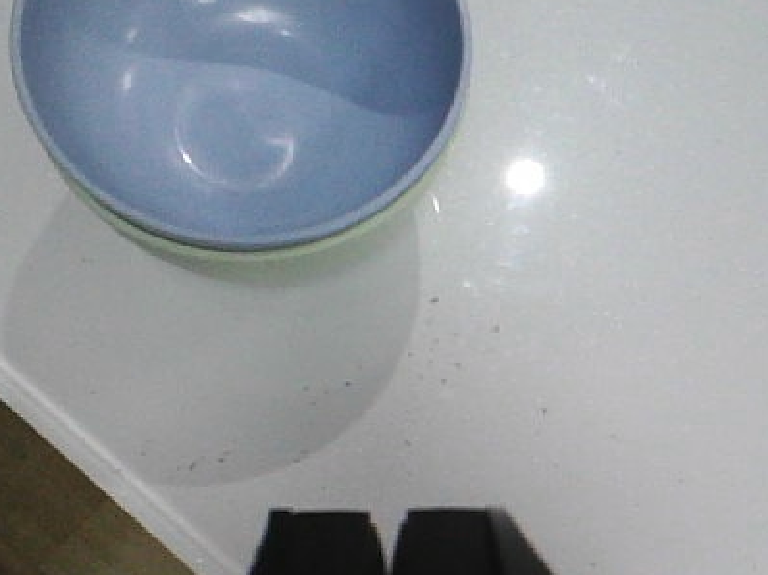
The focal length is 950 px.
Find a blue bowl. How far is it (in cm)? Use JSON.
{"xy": [237, 58], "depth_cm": 34.2}
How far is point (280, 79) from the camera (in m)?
0.34
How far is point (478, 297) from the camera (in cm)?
33.3
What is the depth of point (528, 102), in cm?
36.6
